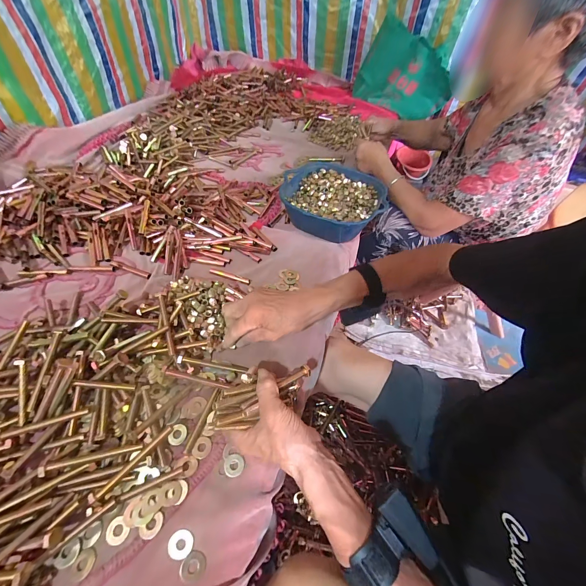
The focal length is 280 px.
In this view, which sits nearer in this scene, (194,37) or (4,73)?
(4,73)

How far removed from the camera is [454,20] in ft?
3.258

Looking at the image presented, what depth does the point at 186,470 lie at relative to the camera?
1.113ft

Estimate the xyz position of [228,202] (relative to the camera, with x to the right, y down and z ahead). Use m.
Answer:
(-0.157, -0.222, 0.677)

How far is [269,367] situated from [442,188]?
71.2 centimetres

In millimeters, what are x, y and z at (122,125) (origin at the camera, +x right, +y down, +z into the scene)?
(-524, -515, 850)

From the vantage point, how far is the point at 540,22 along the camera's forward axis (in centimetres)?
49.1

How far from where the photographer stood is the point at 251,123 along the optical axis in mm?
973

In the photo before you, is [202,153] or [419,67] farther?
[419,67]

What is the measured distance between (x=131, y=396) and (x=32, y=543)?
0.152 metres

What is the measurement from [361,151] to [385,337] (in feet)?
2.025

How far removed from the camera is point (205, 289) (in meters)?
0.485

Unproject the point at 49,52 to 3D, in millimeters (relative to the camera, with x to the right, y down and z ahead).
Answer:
(-675, -667, 766)

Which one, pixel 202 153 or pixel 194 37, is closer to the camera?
pixel 202 153

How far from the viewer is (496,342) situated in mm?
997

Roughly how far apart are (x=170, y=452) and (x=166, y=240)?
15.09 inches

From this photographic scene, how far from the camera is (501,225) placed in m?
0.707

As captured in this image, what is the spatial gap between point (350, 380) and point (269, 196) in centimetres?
47.6

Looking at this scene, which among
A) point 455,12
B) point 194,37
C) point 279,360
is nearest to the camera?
point 279,360

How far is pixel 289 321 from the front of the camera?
392 millimetres

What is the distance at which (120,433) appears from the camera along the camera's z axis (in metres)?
0.357

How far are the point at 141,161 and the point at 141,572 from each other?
0.809 metres

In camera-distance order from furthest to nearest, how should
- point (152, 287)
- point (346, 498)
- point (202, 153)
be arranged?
point (202, 153) > point (152, 287) > point (346, 498)
